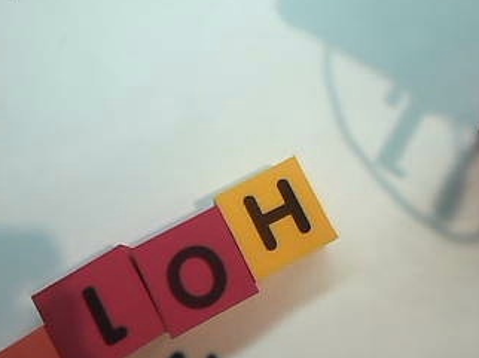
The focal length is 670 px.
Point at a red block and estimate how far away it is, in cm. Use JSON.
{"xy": [98, 311], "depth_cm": 34.5}
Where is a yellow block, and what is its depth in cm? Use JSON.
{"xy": [277, 220], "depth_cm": 36.0}
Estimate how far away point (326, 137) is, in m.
0.42
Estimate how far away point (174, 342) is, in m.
0.39
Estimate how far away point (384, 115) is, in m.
0.43
